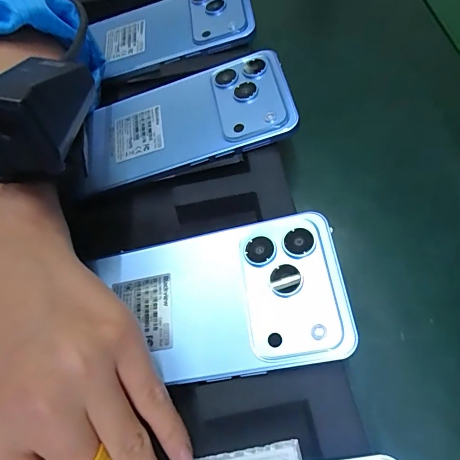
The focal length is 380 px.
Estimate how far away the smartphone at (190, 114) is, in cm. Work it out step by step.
Opposite edges: (83, 183), (295, 106)
True size across the view ≈ 15.3 cm
Apparent size = sqrt((295 - 83)^2 + (183 - 106)^2) = 226 px
Depth = focal length * true size / apparent size = 380 * 15.3 / 226 = 25.7 cm
